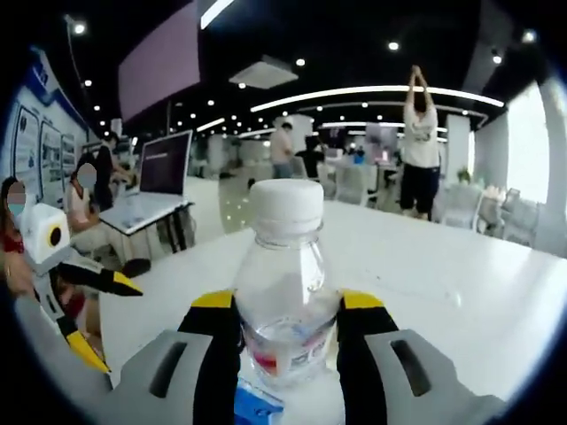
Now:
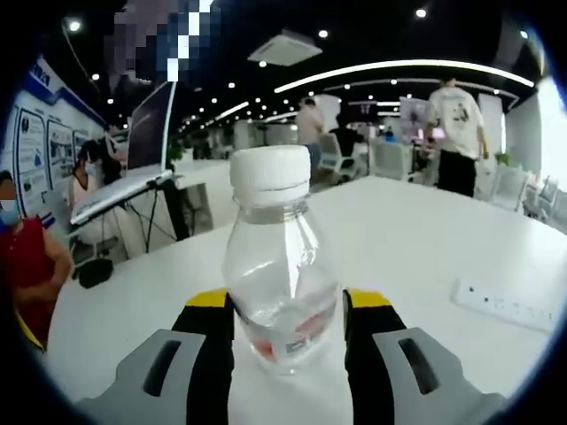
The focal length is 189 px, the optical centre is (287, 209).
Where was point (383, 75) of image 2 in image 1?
[354, 99]
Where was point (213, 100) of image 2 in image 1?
[192, 115]
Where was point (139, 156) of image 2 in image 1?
[154, 182]
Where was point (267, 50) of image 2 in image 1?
[248, 74]
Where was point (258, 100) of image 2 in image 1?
[234, 117]
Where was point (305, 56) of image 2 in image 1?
[282, 81]
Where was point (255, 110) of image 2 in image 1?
[230, 126]
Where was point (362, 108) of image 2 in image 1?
[331, 132]
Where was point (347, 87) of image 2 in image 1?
[320, 108]
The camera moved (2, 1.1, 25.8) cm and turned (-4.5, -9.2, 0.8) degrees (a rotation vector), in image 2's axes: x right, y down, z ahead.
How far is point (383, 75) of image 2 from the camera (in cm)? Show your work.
In image 1: (354, 99)
Lens distortion: too large to triangulate
Depth: about 327.8 cm
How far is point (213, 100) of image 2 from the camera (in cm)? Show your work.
In image 1: (192, 115)
Lens distortion: too large to triangulate
Depth: about 369.3 cm
